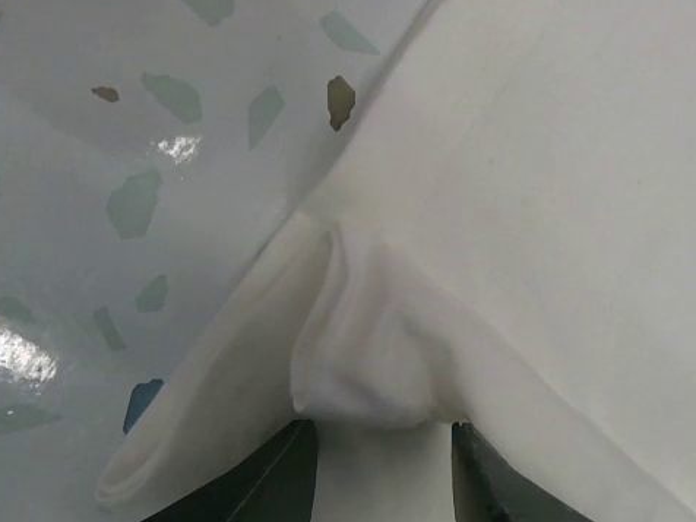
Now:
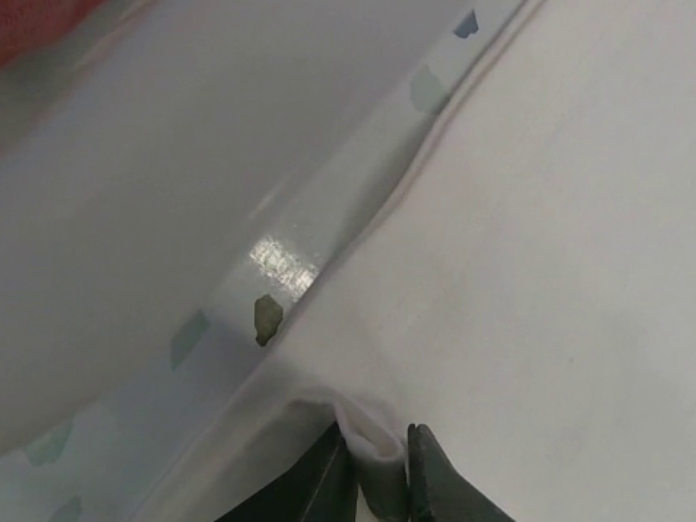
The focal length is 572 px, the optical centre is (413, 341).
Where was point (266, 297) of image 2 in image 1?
[338, 79]
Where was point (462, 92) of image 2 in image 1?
out of view
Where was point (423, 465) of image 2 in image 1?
on the gripper
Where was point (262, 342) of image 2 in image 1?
[335, 126]
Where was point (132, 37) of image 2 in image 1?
out of view
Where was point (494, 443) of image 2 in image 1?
[567, 256]
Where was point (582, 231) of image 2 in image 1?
[650, 33]
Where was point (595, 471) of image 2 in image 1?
[670, 297]
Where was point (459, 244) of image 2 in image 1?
[526, 38]
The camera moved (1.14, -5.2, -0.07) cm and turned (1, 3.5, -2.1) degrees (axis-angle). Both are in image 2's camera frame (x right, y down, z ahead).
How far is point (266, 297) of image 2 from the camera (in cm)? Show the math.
Match in image 1: (338, 79)
Lens distortion: small
With the camera's turn undone = (338, 79) rotated by (-1, -3.5, 2.1) degrees = (312, 85)
Parallax in y = 85 − 297 = -212 px
Pixels from centre = 85 − 341 = -256 px
Depth = (focal length × move down − pixels from centre × move ahead) / parallax = (572 × (-5.2) − (-256) × (-0.07)) / (-212) = (-2974.4 − 17.92) / (-212) = -2992.32 / (-212) = 14.1 cm
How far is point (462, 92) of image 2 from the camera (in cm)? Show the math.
Match in image 1: out of view, so can't triangulate
Depth ≈ 15.0 cm
